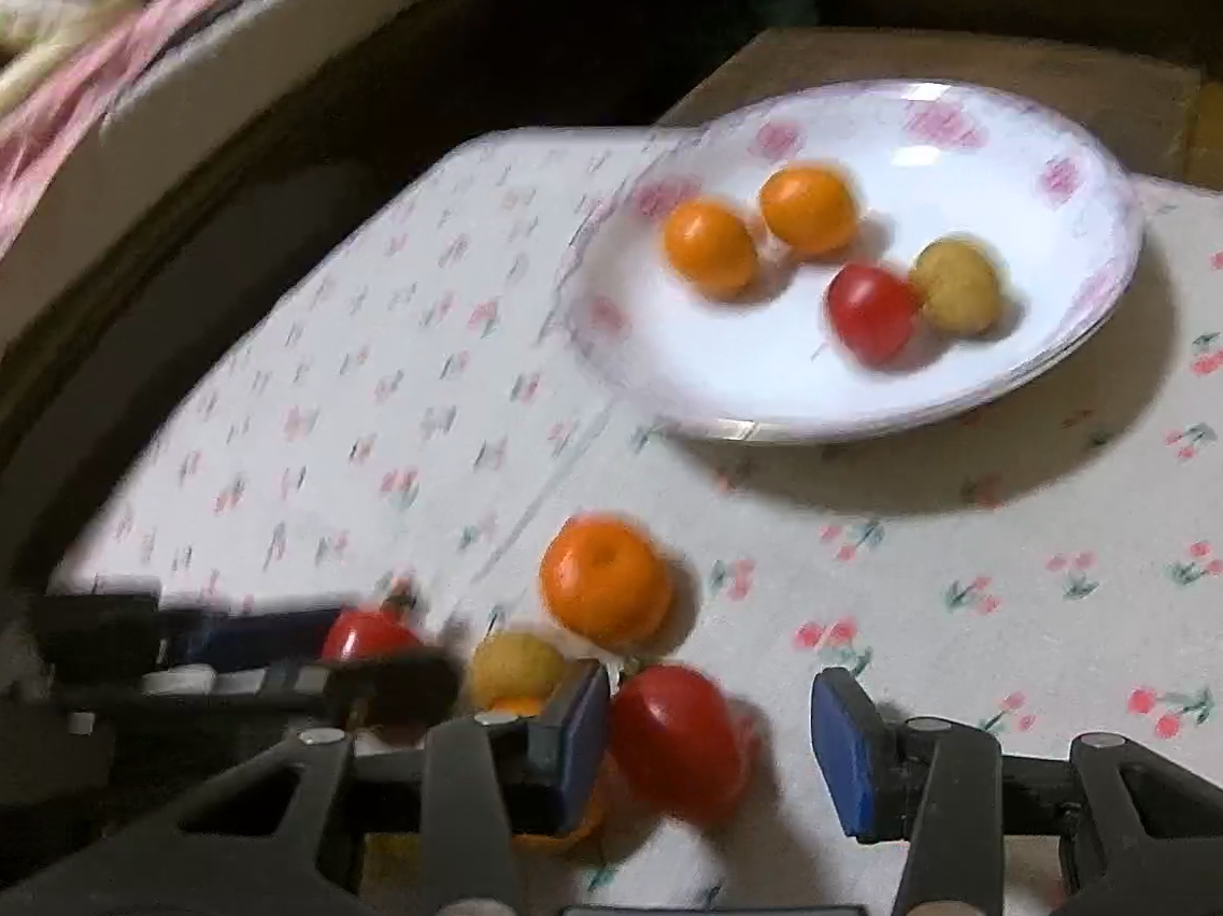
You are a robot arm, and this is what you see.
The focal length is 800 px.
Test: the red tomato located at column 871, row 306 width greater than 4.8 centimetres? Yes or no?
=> No.
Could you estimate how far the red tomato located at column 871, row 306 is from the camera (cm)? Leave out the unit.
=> 21.5
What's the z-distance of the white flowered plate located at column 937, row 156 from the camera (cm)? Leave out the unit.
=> 27.6
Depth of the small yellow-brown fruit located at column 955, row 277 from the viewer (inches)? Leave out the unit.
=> 8.4
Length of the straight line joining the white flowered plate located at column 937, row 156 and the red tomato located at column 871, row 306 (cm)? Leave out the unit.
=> 10.6
